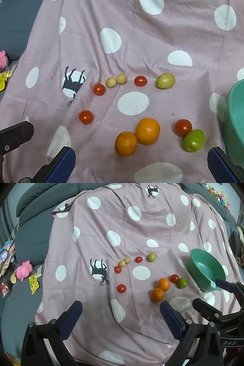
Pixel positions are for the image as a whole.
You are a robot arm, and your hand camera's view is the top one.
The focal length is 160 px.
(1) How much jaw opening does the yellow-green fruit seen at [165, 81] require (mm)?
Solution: about 46mm
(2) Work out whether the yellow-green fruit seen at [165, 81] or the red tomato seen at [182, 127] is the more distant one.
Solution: the yellow-green fruit
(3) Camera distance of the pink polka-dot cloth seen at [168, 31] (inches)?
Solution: about 15.7in
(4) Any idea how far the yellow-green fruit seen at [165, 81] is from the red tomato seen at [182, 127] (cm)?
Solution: about 12.8cm
